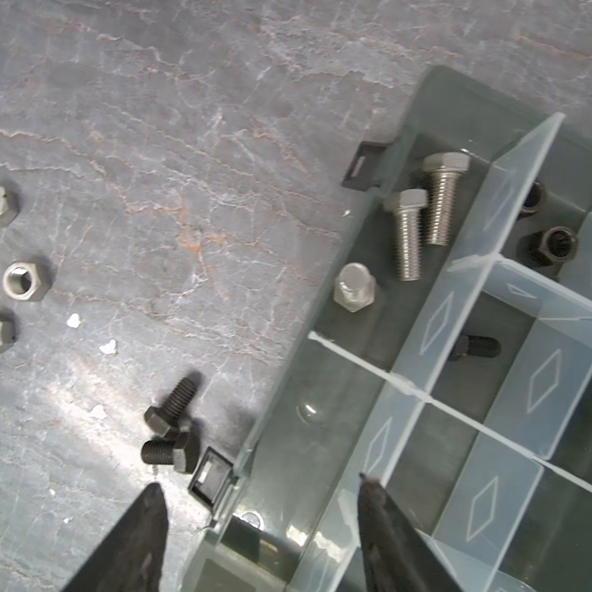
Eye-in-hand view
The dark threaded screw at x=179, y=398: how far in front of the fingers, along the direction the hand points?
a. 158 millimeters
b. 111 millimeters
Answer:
b
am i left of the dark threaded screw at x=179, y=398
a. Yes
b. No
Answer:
b
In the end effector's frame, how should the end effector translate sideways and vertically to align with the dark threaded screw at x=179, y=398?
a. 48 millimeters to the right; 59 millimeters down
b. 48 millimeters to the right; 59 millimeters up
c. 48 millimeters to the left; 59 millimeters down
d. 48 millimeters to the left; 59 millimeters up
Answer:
c
